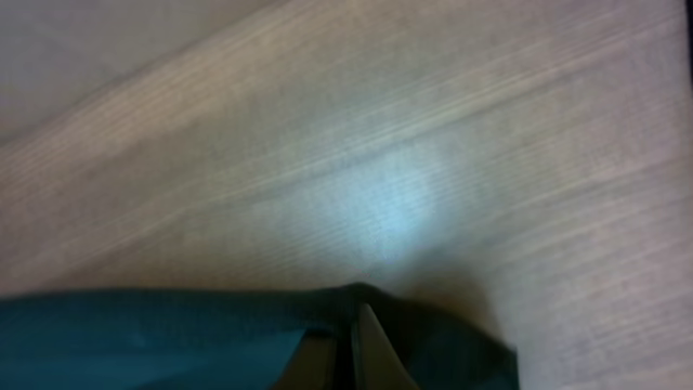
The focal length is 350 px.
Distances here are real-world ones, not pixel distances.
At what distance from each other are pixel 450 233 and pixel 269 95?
0.638ft

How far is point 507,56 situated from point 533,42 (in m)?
0.022

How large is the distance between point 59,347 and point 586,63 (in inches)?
19.69

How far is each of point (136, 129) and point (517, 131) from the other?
338 millimetres

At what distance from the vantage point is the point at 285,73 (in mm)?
313

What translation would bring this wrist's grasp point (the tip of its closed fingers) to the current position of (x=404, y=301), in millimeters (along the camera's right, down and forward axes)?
(46, 47, 170)

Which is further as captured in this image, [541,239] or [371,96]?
[371,96]

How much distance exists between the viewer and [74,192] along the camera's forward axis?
339 millimetres

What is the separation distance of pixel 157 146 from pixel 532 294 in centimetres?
33.9

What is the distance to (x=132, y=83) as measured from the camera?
0.344 metres

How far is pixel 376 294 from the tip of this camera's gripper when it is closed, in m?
0.182

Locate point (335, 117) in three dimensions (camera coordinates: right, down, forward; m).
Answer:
(-0.007, -0.064, 0.298)

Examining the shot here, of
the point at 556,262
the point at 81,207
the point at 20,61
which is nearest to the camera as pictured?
the point at 556,262

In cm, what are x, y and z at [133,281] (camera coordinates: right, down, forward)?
(-18.8, 7.8, 31.2)

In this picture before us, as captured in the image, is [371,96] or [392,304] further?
[371,96]

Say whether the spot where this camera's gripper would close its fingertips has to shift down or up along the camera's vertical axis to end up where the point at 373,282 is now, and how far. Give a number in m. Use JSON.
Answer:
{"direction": "down", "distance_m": 0.034}

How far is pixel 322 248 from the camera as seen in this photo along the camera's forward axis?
28.3 centimetres

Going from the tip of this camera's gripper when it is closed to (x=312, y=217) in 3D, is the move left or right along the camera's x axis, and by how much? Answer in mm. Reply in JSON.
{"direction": "left", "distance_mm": 25}

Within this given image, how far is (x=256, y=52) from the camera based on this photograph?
0.322 m

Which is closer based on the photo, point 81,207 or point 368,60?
point 368,60

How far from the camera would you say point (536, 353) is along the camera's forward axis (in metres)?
0.242

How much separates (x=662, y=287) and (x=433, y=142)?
7.16 inches

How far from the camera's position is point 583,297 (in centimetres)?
24.2

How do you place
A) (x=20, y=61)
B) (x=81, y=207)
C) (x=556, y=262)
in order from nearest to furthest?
(x=556, y=262) → (x=20, y=61) → (x=81, y=207)

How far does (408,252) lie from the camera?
10.61 inches

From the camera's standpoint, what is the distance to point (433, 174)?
0.275m

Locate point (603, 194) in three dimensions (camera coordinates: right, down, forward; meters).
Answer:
(0.186, 0.001, 0.249)
